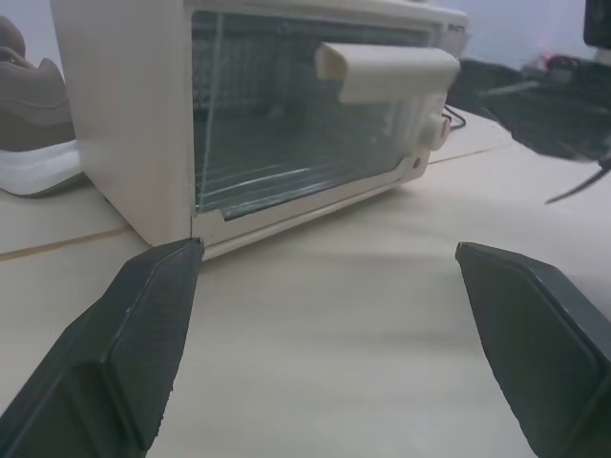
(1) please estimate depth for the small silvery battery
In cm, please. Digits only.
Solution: not found
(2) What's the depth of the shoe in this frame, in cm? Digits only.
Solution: 29.0
